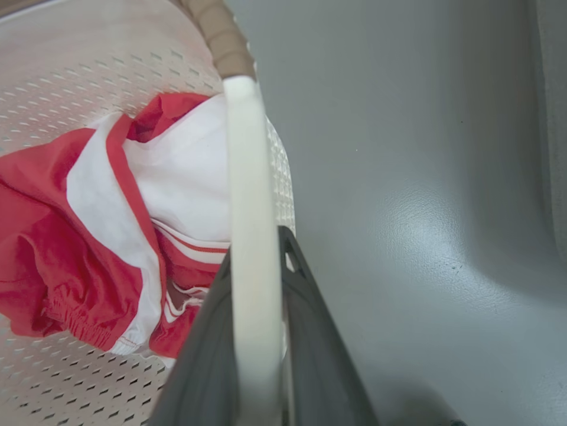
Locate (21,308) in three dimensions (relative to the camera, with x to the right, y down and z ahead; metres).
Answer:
(-0.183, 0.068, 0.181)

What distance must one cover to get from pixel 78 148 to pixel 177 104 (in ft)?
0.25

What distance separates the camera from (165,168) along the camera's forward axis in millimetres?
188

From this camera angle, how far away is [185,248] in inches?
7.63

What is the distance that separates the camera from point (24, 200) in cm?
17.7

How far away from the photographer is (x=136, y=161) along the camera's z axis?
0.19 meters

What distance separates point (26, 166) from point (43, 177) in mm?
16

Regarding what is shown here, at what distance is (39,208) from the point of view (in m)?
0.18

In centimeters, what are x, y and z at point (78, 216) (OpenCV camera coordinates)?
(-13.4, 0.3, 17.6)

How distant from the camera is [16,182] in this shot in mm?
175

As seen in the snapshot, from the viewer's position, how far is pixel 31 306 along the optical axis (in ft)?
0.60

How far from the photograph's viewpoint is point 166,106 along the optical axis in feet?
0.59

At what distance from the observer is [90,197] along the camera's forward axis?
17.4 centimetres

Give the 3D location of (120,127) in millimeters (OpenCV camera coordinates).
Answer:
(-107, -57, 180)
